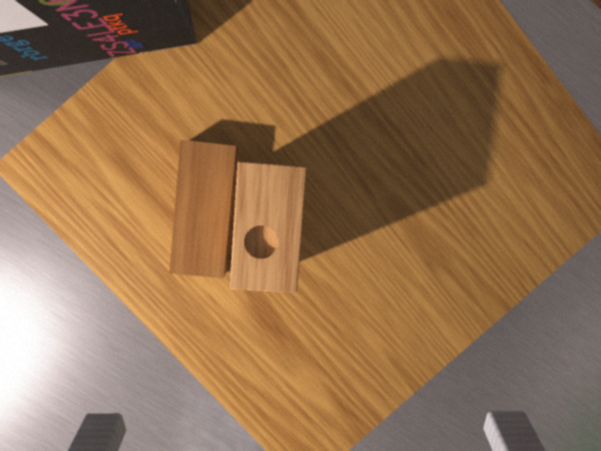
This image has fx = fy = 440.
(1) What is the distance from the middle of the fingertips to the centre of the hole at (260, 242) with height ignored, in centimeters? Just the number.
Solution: 4
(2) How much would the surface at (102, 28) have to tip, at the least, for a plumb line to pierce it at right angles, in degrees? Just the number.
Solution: 90
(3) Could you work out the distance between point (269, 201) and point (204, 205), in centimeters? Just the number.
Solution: 7
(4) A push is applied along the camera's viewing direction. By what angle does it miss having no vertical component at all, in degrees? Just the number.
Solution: 83
